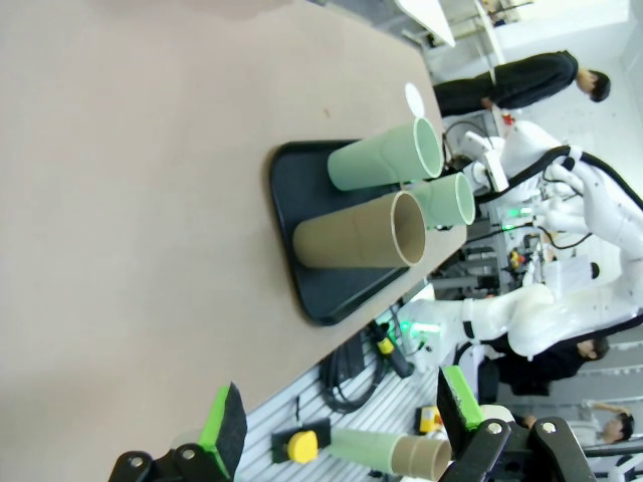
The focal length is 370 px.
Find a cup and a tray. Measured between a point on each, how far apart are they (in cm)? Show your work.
Cup: pixel (405, 155), depth ≈ 45.4 cm
Tray: pixel (304, 193), depth ≈ 51.6 cm
Difference in the image plane ≈ 13.8 cm
Depth difference = 51.6 - 45.4 = 6.2 cm
Straight-line distance = sqrt(difference in the image plane^2 + depth difference^2) = sqrt(13.8^2 + 6.2^2) = 15.1 cm
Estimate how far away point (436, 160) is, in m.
0.506
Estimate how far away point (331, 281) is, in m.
0.539
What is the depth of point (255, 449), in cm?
56.9
